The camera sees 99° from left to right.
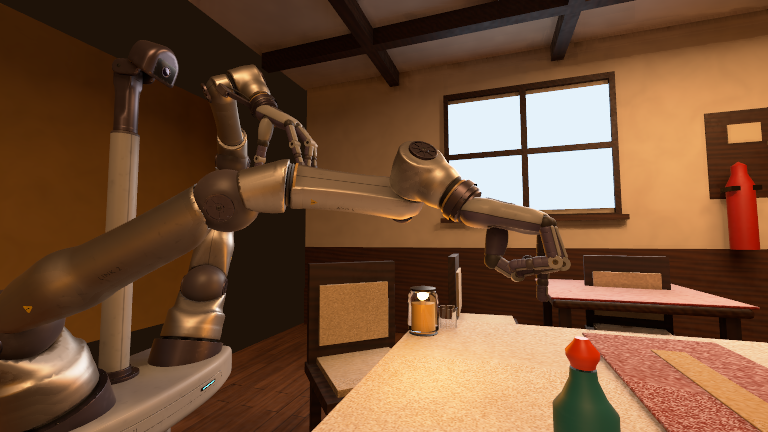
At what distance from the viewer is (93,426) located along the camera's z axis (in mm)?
529

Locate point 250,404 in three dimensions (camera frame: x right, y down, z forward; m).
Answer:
(-0.896, 1.265, 2.224)

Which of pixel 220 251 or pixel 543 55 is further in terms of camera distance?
pixel 543 55

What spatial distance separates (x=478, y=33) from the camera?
10.886 ft

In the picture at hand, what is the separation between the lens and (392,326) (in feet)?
6.060

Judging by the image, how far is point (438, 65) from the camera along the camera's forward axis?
3.931 metres

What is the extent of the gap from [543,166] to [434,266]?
62.40 inches

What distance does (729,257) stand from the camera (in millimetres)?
2954

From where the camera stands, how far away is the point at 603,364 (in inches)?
34.33

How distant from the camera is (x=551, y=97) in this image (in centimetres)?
349.9

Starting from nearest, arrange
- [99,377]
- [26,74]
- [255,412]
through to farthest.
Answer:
1. [99,377]
2. [255,412]
3. [26,74]

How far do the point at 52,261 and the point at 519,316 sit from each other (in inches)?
145.29

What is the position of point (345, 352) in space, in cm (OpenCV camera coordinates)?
(-20.1, 71.3, 173.2)

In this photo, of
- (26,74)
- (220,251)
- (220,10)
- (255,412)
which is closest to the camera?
(220,251)

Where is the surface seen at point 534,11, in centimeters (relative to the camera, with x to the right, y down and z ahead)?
(125.0, -169.9, 275.3)

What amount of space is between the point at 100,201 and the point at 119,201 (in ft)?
13.072

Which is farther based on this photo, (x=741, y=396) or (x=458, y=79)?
(x=458, y=79)

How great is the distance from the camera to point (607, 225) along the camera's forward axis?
10.762 ft

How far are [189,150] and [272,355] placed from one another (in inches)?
131.06

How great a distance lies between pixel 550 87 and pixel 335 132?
2.553m

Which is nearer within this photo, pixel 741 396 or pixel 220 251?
pixel 741 396

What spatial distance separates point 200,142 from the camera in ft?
16.408

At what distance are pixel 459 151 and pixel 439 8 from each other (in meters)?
1.433
